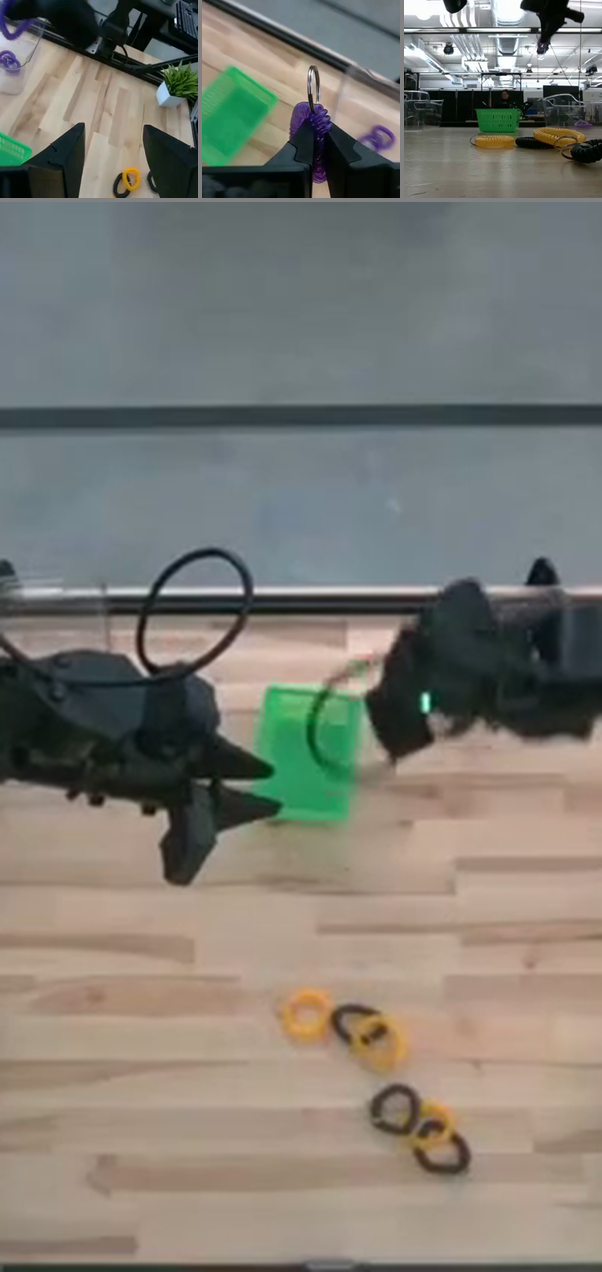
* **the point at [304, 16] vs the green basket located at [222, 114] depth delta:** 1217 mm
* **the point at [312, 22] vs the point at [275, 142] depth delta:** 1208 mm
* **the point at [318, 39] vs the point at [344, 132] depth delta:** 1421 mm
